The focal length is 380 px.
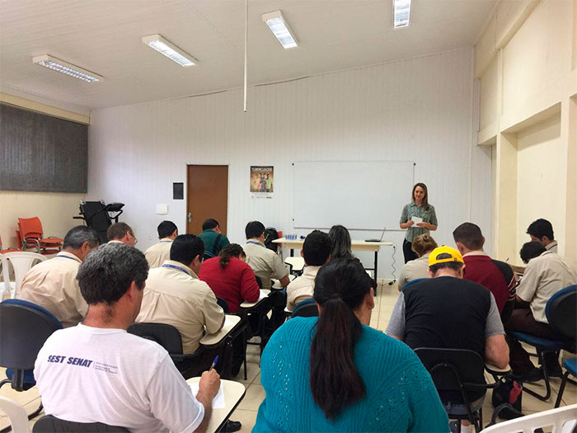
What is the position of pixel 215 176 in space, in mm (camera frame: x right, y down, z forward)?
(-1566, -867, 8242)

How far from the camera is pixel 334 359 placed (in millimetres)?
913

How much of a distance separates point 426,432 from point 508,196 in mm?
5446

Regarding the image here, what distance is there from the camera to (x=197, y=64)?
21.8 feet

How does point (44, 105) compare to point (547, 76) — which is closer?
point (547, 76)

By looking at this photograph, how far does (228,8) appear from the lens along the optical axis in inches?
190

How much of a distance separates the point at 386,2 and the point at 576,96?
2773mm

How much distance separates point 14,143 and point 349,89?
646 centimetres

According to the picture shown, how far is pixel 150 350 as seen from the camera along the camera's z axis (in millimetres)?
1167

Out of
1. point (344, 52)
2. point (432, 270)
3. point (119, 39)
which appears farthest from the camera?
point (344, 52)

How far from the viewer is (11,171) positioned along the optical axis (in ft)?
23.6

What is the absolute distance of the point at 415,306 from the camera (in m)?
1.90

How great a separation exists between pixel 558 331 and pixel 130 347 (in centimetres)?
271

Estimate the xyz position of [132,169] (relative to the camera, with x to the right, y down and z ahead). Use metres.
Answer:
(-3.53, -1.06, 8.69)

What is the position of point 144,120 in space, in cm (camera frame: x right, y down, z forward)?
(-322, -214, 860)

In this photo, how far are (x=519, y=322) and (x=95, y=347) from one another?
2.97m

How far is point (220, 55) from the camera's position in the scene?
249 inches

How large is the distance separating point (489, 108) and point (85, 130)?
8.36m

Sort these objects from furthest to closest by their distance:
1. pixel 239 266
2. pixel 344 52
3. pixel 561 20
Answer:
pixel 344 52 → pixel 561 20 → pixel 239 266

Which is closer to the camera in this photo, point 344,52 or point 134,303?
point 134,303

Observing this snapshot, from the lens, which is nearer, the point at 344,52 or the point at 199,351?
the point at 199,351

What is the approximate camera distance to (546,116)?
14.3ft

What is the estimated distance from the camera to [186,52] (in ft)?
19.9
